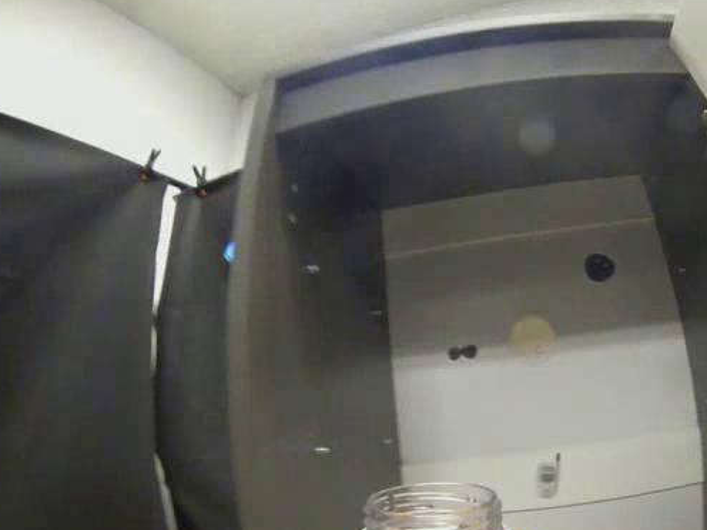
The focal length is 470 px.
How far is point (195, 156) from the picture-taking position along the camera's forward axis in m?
0.805

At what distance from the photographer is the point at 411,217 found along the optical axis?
0.362 metres

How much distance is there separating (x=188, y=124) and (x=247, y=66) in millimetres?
213

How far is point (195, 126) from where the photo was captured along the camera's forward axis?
2.671 ft

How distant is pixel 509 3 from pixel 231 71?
23.37 inches

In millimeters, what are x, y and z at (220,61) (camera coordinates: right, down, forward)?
(-308, -499, 856)

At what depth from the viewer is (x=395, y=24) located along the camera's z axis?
0.816 meters

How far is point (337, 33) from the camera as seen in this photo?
830 millimetres

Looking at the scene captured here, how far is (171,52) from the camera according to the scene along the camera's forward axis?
0.777 metres

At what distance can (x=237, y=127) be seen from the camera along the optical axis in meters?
0.896

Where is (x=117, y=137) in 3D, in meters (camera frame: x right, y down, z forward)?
(-0.402, -0.253, 0.656)

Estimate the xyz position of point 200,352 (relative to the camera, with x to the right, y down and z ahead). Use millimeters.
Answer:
(-173, 102, 472)

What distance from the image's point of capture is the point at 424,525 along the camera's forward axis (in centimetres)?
10.0

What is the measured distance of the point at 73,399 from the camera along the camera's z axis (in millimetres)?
379
